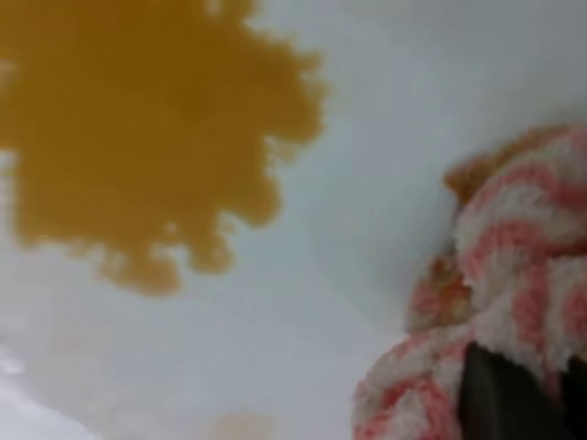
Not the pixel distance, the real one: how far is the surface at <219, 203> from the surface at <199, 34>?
5.1 centimetres
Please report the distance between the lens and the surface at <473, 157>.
16.4 centimetres
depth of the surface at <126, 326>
18.3 centimetres
